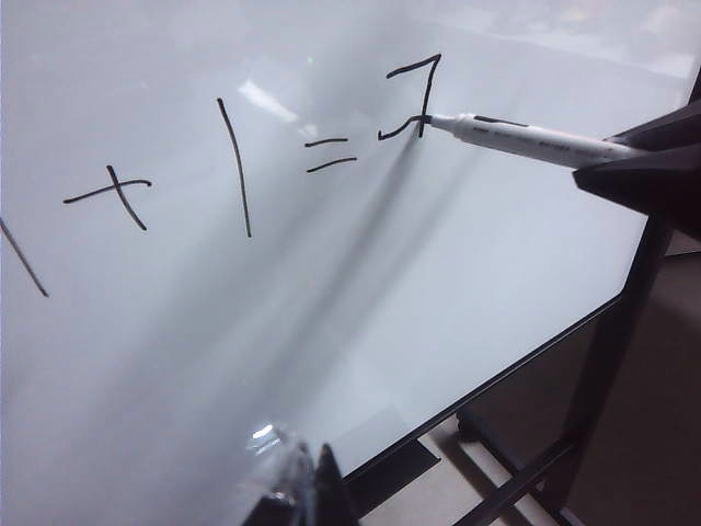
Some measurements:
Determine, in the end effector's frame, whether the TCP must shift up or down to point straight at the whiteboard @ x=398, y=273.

down

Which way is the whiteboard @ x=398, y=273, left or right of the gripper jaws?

right

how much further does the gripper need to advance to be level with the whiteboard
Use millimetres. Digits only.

230

